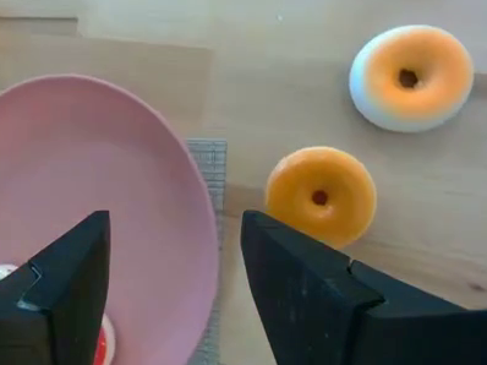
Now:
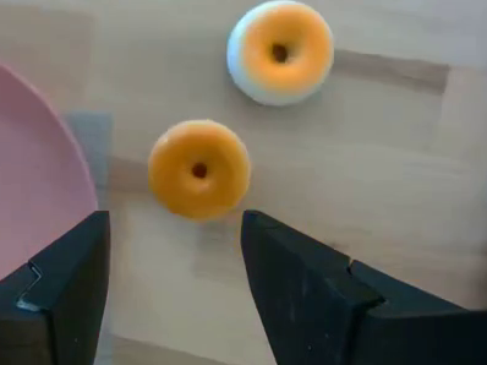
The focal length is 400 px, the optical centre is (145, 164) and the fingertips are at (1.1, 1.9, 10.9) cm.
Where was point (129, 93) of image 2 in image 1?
[246, 122]
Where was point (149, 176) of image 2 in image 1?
[267, 203]
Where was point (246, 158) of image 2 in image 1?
[371, 186]
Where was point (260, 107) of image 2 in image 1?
[388, 134]
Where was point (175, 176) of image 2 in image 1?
[294, 203]
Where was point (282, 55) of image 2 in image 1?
[411, 81]
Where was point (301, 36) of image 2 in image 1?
[434, 60]
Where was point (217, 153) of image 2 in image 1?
[338, 180]
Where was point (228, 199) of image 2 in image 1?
[351, 228]
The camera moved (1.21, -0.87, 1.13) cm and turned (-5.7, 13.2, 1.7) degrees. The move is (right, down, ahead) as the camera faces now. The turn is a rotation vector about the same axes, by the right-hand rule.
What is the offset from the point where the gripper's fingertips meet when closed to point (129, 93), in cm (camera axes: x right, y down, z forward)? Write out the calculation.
Same point in image 1: (246, 122)
Lens distortion: small
With the camera's turn undone = (246, 122) rotated by (5.7, -13.2, -1.7) degrees = (151, 81)
Parallax in x = 151 - 129 = 22 px
Pixels from centre = 151 - 145 = 6 px
Depth = (focal length * move right - pixels from centre * move ahead) / parallax = (400 * 1.21 - 6 * 1.13) / 22 = (484 - 6.78) / 22 = 477.22 / 22 = 21.7 cm
Right of the camera = (x - centre x) * depth / focal length = (129 - 145) * 21.7 / 400 = -0.9 cm
Down from the camera = (y - centre y) * depth / focal length = (93 - 164) * 21.7 / 400 = -3.9 cm
Offset = (right, down, depth) - fingertips = (-0.9, -3.9, 21.7) - (1.1, 1.9, 10.9) = (-2.0, -5.8, 10.8) cm
Would the fingertips close on that exact spot? no
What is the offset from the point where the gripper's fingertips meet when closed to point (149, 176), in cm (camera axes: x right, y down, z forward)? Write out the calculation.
Same point in image 1: (267, 203)
Lens distortion: small
With the camera's turn undone = (267, 203) rotated by (5.7, -13.2, -1.7) degrees = (171, 160)
Parallax in x = 171 - 149 = 22 px
Pixels from centre = 171 - 145 = 26 px
Depth = (focal length * move right - pixels from centre * move ahead) / parallax = (400 * 1.21 - 26 * 1.13) / 22 = (484 - 29.38) / 22 = 454.62 / 22 = 20.7 cm
Right of the camera = (x - centre x) * depth / focal length = (149 - 145) * 20.7 / 400 = 0.2 cm
Down from the camera = (y - centre y) * depth / focal length = (176 - 164) * 20.7 / 400 = 0.6 cm
Offset = (right, down, depth) - fingertips = (0.2, 0.6, 20.7) - (1.1, 1.9, 10.9) = (-0.9, -1.3, 9.8) cm
Would the fingertips close on that exact spot? no
